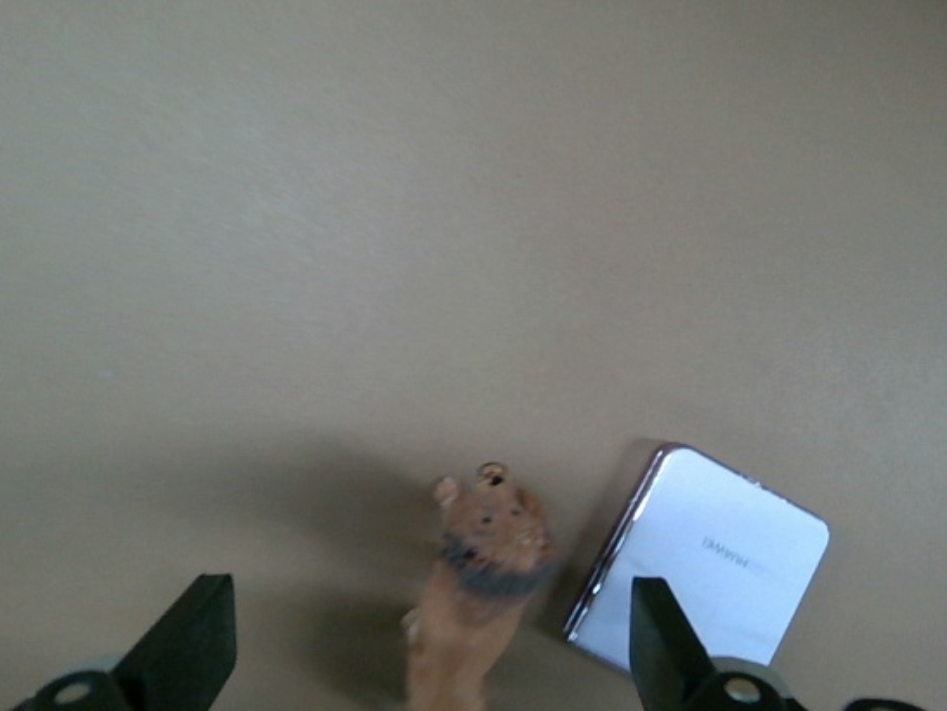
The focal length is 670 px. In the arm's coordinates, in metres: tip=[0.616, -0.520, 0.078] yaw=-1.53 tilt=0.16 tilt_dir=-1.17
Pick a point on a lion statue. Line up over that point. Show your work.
Lion statue: at (476, 606)
Where the gripper would land: (415, 497)
Gap right in the image ≈ 0.014 m
Gap up in the image ≈ -0.017 m
Image right, in the arm's axes = (cos(yaw), sin(yaw)) = (cos(-1.53), sin(-1.53)) = (0.041, -0.999)
Image up, in the arm's axes = (-sin(yaw), cos(yaw)) = (0.999, 0.041)
Move = gap right * image right + gap up * image up = 0.014 * (0.041, -0.999) + (-0.017) * (0.999, 0.041) = (-0.016, -0.015) m
New position = tip + move = (0.616, -0.520) + (-0.016, -0.015) = (0.600, -0.535) m
Distance to move = sqrt((-0.016)^2 + (-0.015)^2) = 0.022 m
Lined up before the move (within 0.02 m)? 0.022 >= 0.02, so no
